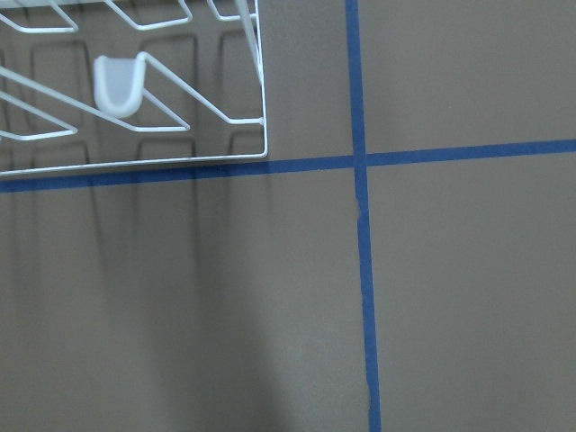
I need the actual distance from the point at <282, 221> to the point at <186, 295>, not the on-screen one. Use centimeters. around 9.7 cm
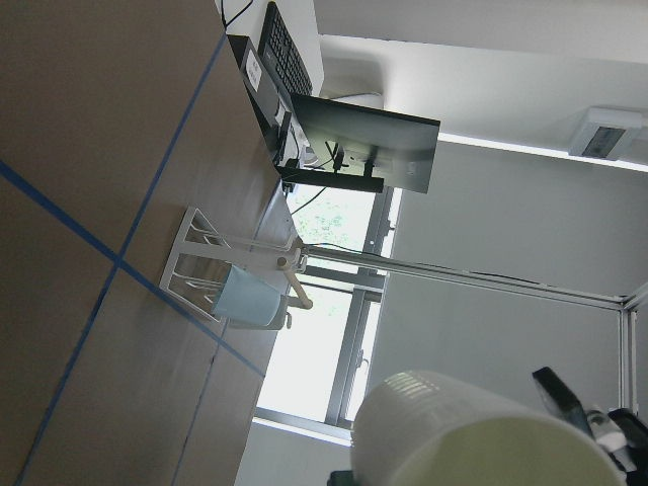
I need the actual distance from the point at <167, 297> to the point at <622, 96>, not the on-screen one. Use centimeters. around 234.3 cm
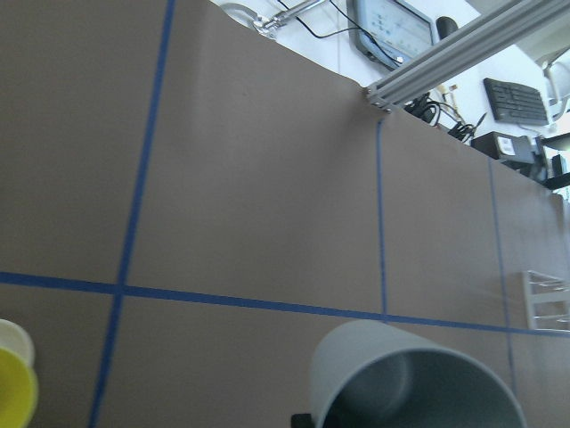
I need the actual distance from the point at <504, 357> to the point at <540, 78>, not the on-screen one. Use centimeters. around 133.4 cm
